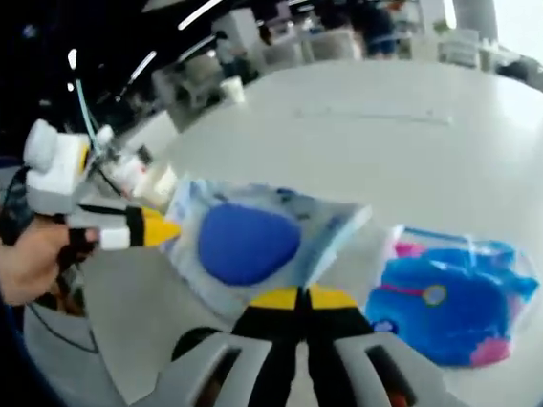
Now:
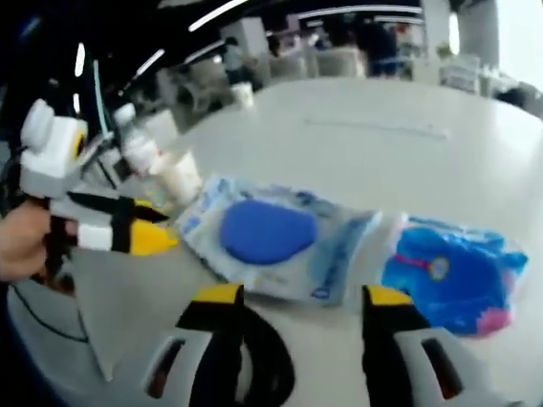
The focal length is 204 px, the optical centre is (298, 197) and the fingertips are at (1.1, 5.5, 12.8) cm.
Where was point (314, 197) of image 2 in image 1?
[295, 193]
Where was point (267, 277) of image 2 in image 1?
[246, 300]
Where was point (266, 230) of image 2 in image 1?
[243, 244]
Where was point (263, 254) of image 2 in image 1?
[242, 272]
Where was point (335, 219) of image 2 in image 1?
[315, 220]
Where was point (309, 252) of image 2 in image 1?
[288, 267]
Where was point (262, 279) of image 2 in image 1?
[241, 302]
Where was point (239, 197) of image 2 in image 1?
[214, 201]
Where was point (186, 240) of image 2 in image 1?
[169, 257]
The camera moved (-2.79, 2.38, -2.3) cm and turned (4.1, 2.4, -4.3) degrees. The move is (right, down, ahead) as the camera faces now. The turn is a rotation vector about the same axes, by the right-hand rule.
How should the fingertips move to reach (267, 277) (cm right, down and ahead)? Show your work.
Same point in image 1: (246, 300)
Lens distortion: too large to triangulate
Depth by eye ≈ 15.5 cm
Right of the camera ≈ -2.6 cm
Down from the camera ≈ 6.5 cm
Offset = (right, down, depth) - fingertips = (-2.6, 6.5, 15.5) - (1.1, 5.5, 12.8) = (-3.7, 1.0, 2.7) cm
Between the fingers? no
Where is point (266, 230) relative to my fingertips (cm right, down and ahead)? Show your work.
Same point in image 1: (243, 244)
Lens distortion: small
Corrected for the turn = (243, 244) rotated by (-4.1, -2.4, 4.3) degrees = (229, 256)
Parallax in x = 229 - 266 = -37 px
Pixels from centre = 229 - 298 = -69 px
Depth = (focal length × move right - pixels from centre × move ahead) / parallax = (204 × (-2.79) - (-69) × (-2.3)) / (-37) = (-569.16 - 158.7) / (-37) = -727.86 / (-37) = 19.7 cm
Right of the camera ≈ -3.2 cm
Down from the camera ≈ 3.3 cm
Offset = (right, down, depth) - fingertips = (-3.2, 3.3, 19.7) - (1.1, 5.5, 12.8) = (-4.3, -2.2, 6.9) cm
Between the fingers? no
